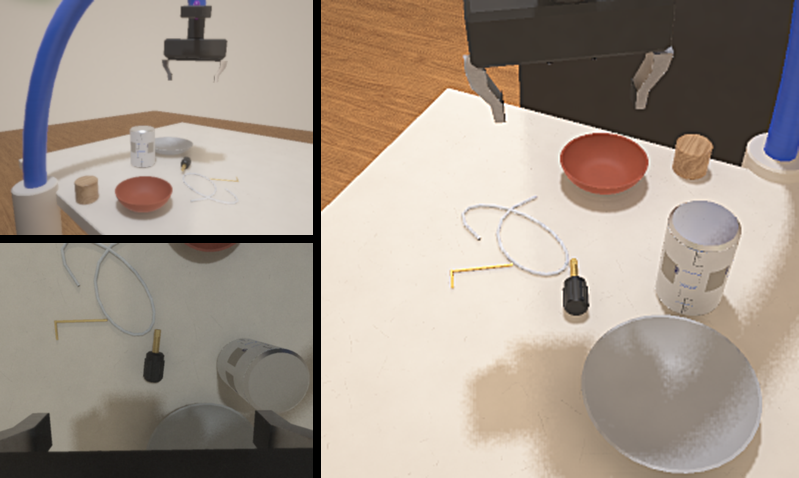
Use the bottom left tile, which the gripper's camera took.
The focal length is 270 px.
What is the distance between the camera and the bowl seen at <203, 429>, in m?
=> It's roughly 0.408 metres from the lens.
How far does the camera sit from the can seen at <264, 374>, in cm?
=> Estimated at 28.6 centimetres.
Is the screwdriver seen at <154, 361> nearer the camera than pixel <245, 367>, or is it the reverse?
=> Pixel <245, 367>, by the look of it.
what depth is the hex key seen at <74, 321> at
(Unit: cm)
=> Around 36.9 centimetres.
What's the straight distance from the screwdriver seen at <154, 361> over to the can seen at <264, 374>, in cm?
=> Best guess: 14.1 centimetres.
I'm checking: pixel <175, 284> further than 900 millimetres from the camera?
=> nope
